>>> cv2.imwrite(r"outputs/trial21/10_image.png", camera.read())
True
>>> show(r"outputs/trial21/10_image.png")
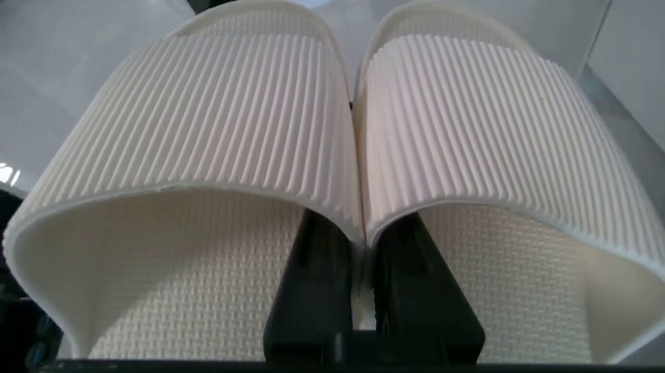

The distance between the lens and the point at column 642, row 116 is 0.44 meters.
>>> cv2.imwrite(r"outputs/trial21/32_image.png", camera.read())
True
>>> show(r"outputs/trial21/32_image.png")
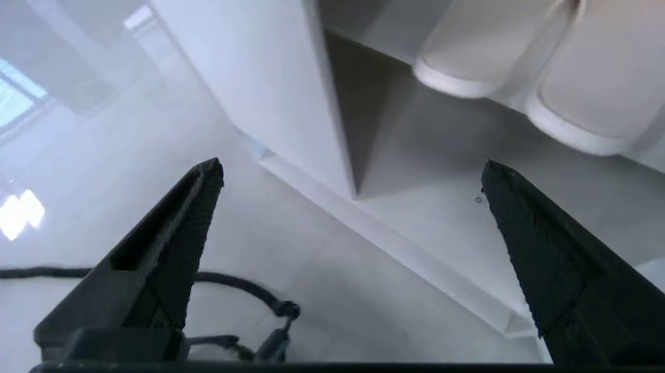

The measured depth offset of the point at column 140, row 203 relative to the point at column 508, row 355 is 0.21 meters.
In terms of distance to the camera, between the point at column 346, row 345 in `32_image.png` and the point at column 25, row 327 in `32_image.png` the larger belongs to the point at column 25, row 327 in `32_image.png`.
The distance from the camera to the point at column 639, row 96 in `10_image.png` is 0.42 meters.
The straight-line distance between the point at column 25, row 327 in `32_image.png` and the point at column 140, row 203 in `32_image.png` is 0.28 meters.
